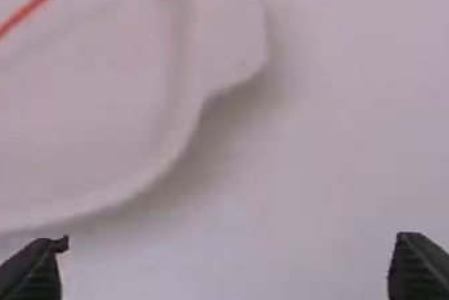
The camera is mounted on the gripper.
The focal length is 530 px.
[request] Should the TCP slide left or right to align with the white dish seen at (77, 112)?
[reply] I'd say left.
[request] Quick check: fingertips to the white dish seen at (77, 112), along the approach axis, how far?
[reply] 12.7 cm forward.
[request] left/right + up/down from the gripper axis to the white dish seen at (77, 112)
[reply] It's 6.6 cm left and 4.3 cm down.
